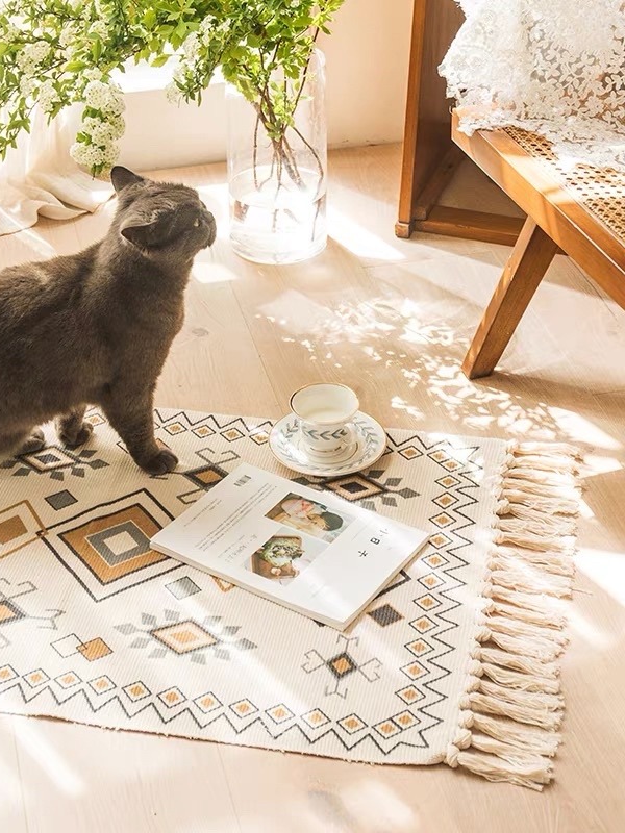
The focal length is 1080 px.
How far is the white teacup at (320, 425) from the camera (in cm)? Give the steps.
Edge pixels: (327, 383), (327, 458)
Real size: about 12.4 cm
Apparent size = 458 - 383 = 75 px
Depth = focal length * real size / apparent size = 1080 * 12.4 / 75 = 178.6 cm
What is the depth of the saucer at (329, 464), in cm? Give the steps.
Edge pixels: (270, 447), (387, 443)
Real size: about 19.6 cm
Apparent size = sqrt((387 - 270)^2 + (447 - 443)^2) = 117 px
Depth = focal length * real size / apparent size = 1080 * 19.6 / 117 = 180.9 cm
